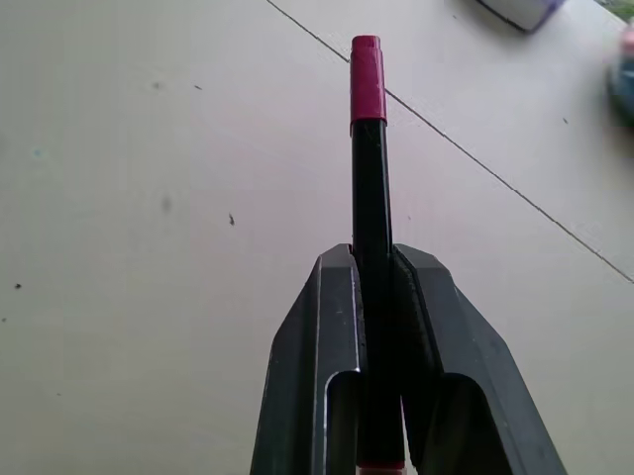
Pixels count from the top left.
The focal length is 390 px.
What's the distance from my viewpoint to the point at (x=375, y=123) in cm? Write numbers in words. ten centimetres
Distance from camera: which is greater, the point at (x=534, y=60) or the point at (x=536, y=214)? the point at (x=534, y=60)
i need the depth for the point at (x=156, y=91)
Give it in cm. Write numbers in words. twenty-two centimetres
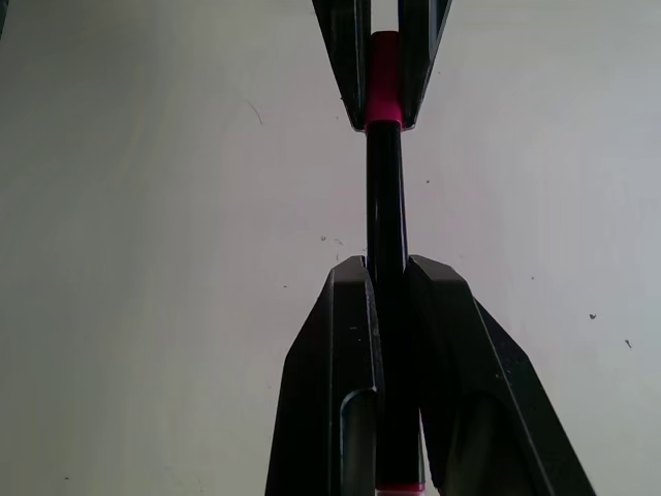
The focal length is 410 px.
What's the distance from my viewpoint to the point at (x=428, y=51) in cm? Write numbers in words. ten centimetres
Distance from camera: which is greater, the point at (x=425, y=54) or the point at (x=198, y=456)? the point at (x=198, y=456)
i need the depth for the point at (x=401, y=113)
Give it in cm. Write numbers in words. eleven centimetres
